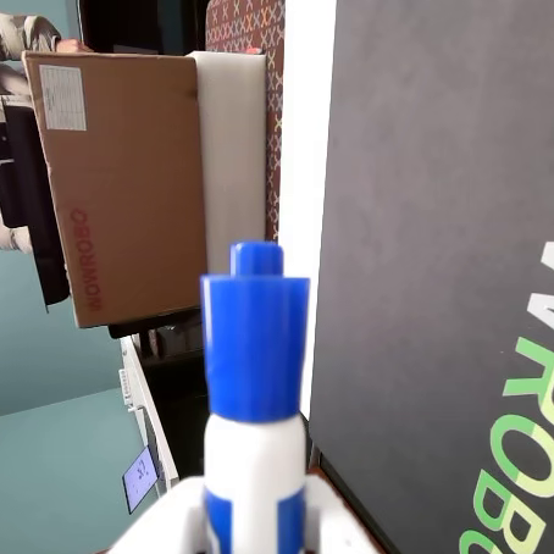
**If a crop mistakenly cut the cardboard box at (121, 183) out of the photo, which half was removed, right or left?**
Left.

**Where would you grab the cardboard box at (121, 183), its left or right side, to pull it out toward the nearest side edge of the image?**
Left.

